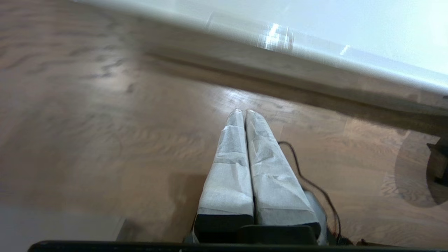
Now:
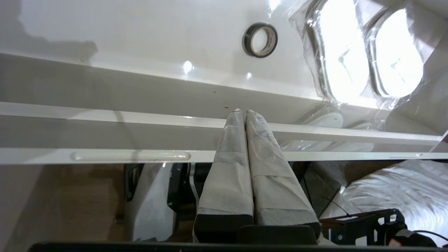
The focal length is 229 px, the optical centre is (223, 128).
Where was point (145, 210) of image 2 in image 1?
out of view
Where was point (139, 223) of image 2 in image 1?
out of view
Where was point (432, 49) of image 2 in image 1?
out of view
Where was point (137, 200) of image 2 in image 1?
out of view
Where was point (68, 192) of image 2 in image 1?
out of view
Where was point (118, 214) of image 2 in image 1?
out of view
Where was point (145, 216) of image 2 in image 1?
out of view
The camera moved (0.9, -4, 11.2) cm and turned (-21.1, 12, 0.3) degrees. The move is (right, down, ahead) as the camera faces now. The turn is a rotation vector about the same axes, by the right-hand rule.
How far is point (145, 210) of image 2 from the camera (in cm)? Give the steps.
In image 1: out of view, so can't triangulate
Depth ≈ 75.6 cm
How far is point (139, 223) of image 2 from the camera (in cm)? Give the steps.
In image 1: out of view, so can't triangulate
Depth ≈ 77.5 cm
